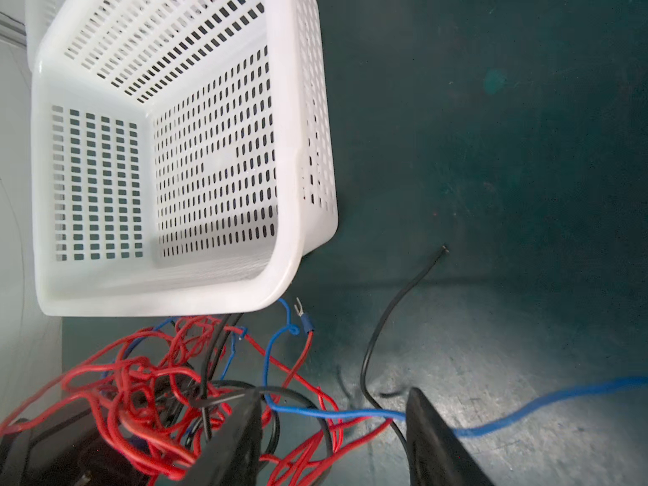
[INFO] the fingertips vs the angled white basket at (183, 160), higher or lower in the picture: lower
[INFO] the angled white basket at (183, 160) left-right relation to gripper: left
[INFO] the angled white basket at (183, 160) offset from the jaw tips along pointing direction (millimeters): 281
